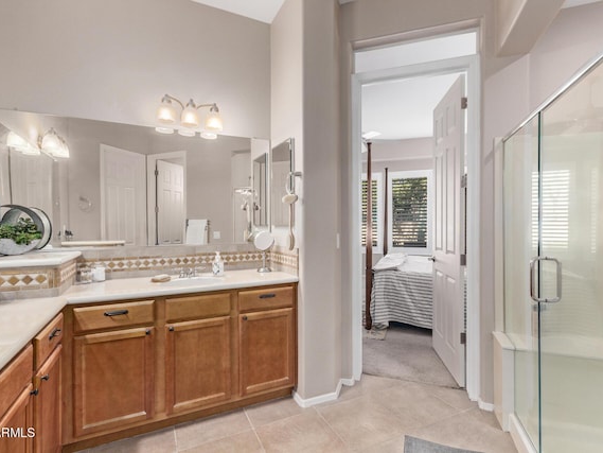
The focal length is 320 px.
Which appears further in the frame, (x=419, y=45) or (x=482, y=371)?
(x=419, y=45)

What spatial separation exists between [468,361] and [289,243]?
1.59 metres

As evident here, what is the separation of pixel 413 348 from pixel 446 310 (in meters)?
0.74

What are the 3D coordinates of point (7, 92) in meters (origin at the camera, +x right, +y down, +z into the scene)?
(-1.90, -0.86, 2.08)

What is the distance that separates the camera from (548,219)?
1.67 m

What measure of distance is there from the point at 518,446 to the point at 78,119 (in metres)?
3.44

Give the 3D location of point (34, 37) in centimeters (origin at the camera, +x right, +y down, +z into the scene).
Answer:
(-177, -125, 214)

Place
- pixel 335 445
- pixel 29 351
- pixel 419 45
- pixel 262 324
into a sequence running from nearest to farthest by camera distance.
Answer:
pixel 29 351
pixel 335 445
pixel 262 324
pixel 419 45

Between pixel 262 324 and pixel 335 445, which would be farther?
pixel 262 324

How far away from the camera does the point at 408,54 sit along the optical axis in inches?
125

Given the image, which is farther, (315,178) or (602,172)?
(315,178)

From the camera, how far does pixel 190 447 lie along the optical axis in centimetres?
186

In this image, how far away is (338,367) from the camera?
8.19 ft

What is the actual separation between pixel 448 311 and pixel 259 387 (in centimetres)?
169

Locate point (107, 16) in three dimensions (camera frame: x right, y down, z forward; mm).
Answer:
(-1398, -1512, 2324)

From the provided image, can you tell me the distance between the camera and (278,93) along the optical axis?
8.95 ft

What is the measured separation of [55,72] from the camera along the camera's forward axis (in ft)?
7.20

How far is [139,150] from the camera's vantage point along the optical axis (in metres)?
2.44

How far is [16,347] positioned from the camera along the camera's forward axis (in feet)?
3.66

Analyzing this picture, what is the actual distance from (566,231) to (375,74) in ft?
5.80

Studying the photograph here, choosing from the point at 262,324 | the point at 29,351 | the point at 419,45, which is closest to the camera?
the point at 29,351

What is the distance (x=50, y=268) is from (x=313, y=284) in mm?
1584

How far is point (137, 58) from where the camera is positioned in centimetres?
242
